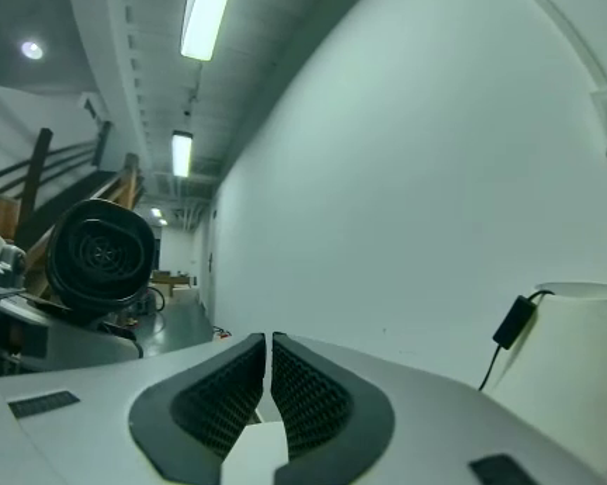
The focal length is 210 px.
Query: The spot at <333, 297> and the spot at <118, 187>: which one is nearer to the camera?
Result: The spot at <333, 297>.
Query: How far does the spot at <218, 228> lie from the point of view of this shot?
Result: About 2.916 m.
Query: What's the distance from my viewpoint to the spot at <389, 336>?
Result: About 0.506 m.
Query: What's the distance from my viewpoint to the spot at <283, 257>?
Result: About 1.060 m.
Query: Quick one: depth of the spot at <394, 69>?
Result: About 0.492 m.
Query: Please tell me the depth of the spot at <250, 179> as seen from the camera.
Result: About 1.645 m.
